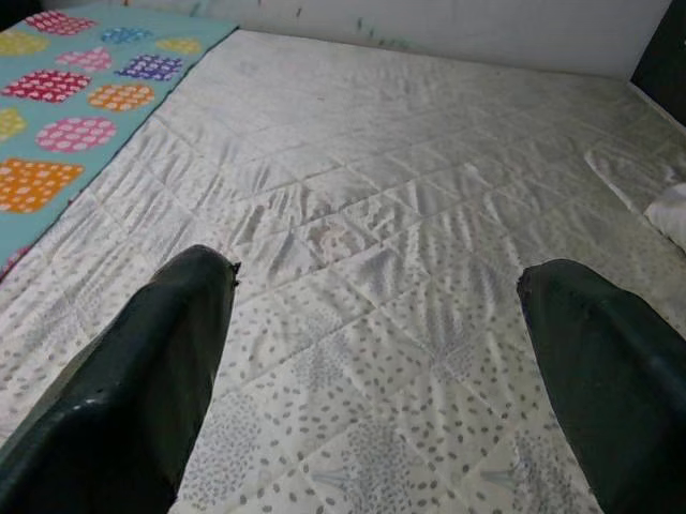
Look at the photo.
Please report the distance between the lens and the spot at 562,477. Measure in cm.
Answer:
41.7 cm
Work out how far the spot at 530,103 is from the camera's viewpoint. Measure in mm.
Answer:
1137 mm
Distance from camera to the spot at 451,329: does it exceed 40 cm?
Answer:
yep
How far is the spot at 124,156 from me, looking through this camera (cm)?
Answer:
75.9 cm
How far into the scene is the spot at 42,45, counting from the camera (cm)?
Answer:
106.7 cm
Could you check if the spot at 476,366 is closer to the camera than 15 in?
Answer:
nope
